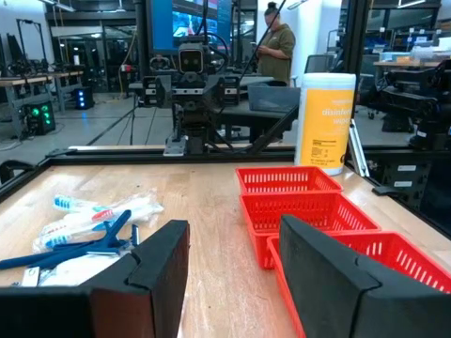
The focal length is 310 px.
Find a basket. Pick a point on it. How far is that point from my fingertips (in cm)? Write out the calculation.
Where the fingertips would meet: pixel (232, 225), depth ≈ 11.0 cm
Basket: pixel (268, 179), depth ≈ 54.9 cm
Ahead = object depth - fingertip depth = 54.9 - 11.0 = 43.9 cm
Right of the fingertips ≈ 10.4 cm
Down from the fingertips ≈ -0.5 cm
Straight-line distance = √(ahead² + right² + down²) = √(43.9² + 10.4² + (-0.5)²) = 45.1 cm
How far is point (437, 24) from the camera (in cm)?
424.3
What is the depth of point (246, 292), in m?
0.335
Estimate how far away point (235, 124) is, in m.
1.056
